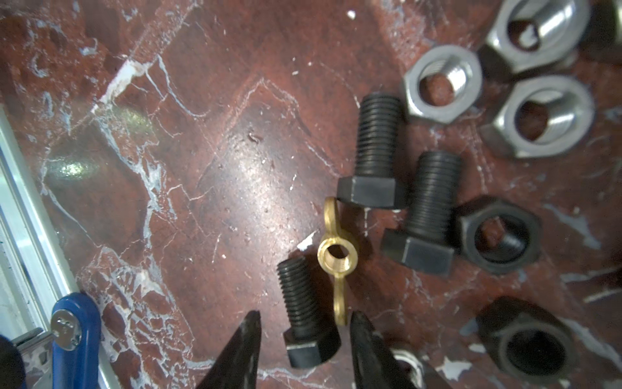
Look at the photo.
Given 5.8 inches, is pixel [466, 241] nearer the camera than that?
yep
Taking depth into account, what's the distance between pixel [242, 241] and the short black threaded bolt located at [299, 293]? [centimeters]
around 4.3 centimeters
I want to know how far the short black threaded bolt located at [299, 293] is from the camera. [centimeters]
around 9.7 centimeters
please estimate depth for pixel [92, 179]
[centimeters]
around 14.7 centimeters
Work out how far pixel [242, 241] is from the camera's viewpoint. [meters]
around 0.120 meters
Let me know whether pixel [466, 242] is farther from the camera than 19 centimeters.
nope
